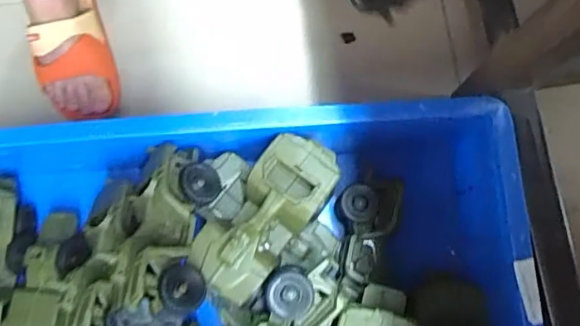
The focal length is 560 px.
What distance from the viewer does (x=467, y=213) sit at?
0.62 meters

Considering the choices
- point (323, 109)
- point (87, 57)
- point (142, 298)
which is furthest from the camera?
point (87, 57)

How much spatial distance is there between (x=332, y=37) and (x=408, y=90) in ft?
0.39

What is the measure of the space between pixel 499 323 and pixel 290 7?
455 millimetres

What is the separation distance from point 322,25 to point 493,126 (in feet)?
0.90

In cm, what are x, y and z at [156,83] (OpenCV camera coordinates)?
(-17.3, -10.2, 72.0)

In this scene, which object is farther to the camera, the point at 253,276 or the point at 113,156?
the point at 113,156

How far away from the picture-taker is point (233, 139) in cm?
62.9

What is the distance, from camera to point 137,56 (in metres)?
0.72

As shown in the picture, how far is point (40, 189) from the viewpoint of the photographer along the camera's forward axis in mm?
674

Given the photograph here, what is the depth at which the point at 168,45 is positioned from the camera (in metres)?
0.73

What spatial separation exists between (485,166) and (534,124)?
0.07 meters

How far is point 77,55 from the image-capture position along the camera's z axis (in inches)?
26.09

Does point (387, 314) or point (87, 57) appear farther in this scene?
point (87, 57)

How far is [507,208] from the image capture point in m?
0.56

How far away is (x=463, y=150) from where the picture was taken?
2.070 ft

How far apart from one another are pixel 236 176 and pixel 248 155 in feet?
0.11

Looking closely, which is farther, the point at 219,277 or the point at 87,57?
the point at 87,57

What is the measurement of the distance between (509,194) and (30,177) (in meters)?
0.54

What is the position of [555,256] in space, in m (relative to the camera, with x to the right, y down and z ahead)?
(0.264, 0.093, 0.554)

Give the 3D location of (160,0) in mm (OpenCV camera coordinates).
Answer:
(-172, -216, 739)

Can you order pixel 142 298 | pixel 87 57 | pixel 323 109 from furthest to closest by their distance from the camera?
pixel 87 57 > pixel 323 109 > pixel 142 298

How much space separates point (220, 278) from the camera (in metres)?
0.53
